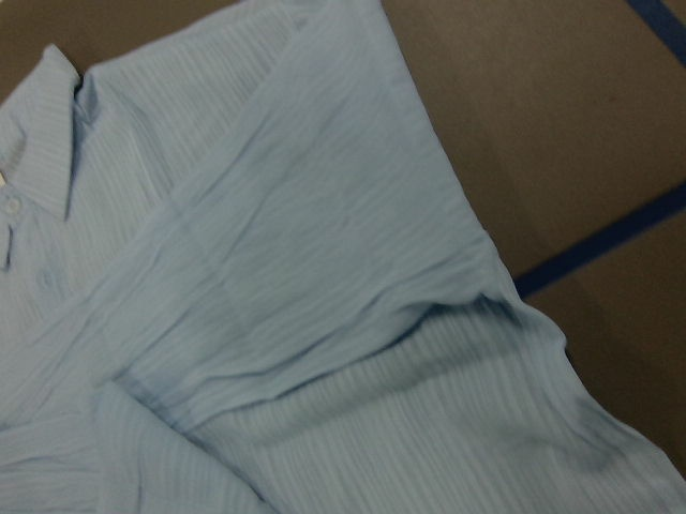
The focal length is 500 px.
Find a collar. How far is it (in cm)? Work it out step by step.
Pixel: (36, 131)
Edge pixels: (31, 199), (42, 56)
Apparent size = sqrt((42 - 31)^2 + (199 - 56)^2) = 143 px
Physical size ≈ 10.5 cm
Depth = focal length * physical size / apparent size = 500 * 10.5 / 143 = 36.7 cm
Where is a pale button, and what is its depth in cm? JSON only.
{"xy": [13, 206], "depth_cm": 36.4}
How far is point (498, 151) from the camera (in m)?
0.23
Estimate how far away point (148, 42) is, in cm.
32.9
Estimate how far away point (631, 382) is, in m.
0.20
